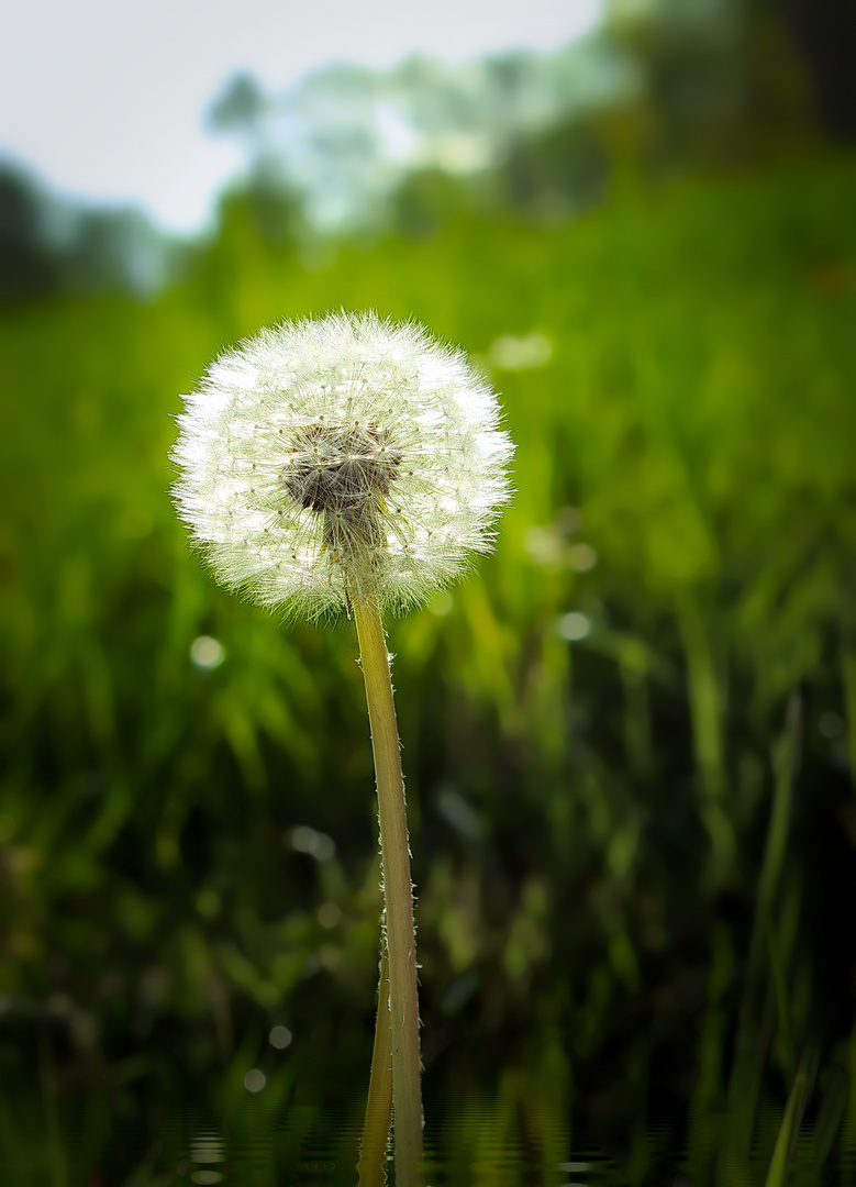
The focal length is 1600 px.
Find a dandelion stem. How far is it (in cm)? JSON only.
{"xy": [397, 896], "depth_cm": 19.8}
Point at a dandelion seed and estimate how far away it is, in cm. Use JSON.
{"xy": [341, 465], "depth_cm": 21.6}
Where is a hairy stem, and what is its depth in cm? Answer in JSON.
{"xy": [379, 1087], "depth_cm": 21.2}
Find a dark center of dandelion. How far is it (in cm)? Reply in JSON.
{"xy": [343, 479], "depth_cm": 21.4}
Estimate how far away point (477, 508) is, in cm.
23.2
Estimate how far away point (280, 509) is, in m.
0.222
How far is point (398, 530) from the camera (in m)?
0.223
